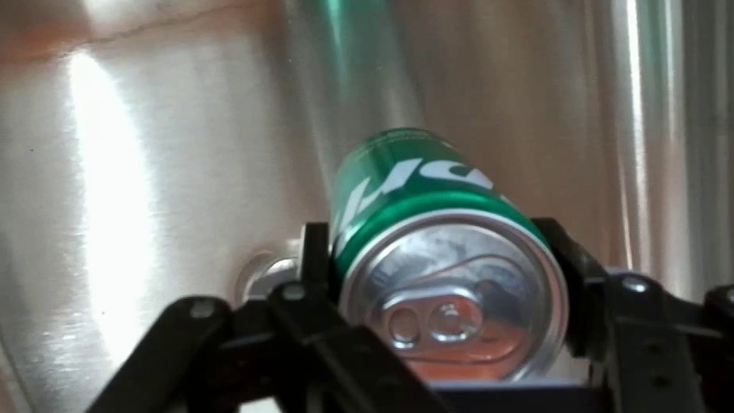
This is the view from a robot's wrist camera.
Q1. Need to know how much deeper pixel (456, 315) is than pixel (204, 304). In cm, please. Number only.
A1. 2.5

